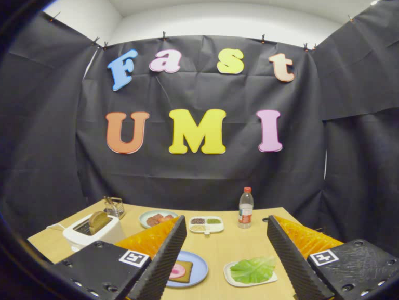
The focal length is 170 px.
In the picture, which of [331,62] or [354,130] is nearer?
[354,130]

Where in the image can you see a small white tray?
(232,281)

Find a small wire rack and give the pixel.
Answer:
(115, 207)

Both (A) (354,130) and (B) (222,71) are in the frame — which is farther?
(B) (222,71)

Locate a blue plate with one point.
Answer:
(198, 271)

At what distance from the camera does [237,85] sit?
1012 millimetres

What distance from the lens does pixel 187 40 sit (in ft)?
3.327

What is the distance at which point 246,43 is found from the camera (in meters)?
0.992

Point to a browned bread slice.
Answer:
(97,221)

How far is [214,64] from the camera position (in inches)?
39.86

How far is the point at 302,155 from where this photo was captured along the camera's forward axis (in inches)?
37.12

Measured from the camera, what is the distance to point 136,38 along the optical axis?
1.056 m

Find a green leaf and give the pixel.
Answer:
(254, 269)

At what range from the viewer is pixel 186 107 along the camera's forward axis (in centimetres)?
103.0

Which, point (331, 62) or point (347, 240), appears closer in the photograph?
point (347, 240)

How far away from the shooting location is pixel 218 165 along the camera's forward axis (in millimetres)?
1025

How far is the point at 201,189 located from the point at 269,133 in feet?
1.918

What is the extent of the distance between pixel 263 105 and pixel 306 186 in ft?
2.288

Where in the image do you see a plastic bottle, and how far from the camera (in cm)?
[246, 208], 65.7 cm

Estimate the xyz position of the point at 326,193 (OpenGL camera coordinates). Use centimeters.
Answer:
(82.5, -35.6, -84.1)

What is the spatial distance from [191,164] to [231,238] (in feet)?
1.853

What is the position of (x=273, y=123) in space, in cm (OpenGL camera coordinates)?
(46.5, 19.2, -97.6)

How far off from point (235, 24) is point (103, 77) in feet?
3.889
